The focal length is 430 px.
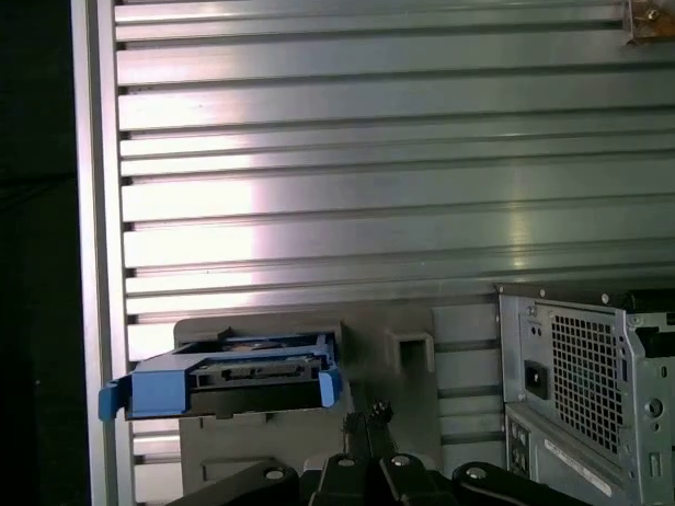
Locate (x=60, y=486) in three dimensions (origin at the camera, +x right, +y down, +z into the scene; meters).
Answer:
(-0.707, 0.597, 1.085)

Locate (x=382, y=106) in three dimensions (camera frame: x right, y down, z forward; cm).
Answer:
(3.9, -12.6, 37.5)

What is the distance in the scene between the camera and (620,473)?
222 millimetres

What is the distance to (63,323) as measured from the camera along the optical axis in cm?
109.8

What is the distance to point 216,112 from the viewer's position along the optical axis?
0.372m

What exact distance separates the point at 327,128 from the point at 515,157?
166 millimetres

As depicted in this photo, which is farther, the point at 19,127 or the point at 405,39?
the point at 19,127

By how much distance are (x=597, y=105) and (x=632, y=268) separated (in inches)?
5.79

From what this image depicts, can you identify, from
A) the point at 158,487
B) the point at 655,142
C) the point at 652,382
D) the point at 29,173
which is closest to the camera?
the point at 652,382

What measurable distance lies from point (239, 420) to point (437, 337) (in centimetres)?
17.7

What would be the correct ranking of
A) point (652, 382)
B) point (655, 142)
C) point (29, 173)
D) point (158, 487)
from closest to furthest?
point (652, 382)
point (158, 487)
point (655, 142)
point (29, 173)

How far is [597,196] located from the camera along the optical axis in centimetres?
37.8

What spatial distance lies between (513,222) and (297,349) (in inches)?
9.00

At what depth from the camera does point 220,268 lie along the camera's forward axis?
36.7 centimetres

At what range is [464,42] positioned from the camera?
0.378 meters

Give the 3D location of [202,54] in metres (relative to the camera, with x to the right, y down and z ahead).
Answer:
(-0.116, -0.171, 0.373)

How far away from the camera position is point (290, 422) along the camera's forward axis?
1.156 ft

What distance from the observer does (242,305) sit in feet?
1.201

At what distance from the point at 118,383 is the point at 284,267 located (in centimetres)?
17.8

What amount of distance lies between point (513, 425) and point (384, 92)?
29.6cm

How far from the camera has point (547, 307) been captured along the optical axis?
0.311m

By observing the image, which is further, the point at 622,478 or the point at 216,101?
the point at 216,101

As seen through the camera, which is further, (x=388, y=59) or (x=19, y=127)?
(x=19, y=127)
